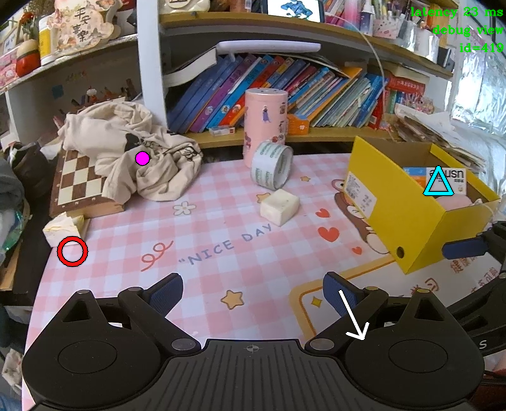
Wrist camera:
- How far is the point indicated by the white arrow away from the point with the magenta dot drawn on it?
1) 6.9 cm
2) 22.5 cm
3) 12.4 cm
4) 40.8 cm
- 4) 40.8 cm
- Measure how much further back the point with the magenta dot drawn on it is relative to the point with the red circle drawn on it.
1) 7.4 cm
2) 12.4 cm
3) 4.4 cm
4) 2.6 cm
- 1) 7.4 cm
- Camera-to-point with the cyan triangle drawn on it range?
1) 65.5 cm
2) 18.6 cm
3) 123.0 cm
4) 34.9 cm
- 4) 34.9 cm
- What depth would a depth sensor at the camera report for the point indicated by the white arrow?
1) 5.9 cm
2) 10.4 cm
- 1) 5.9 cm
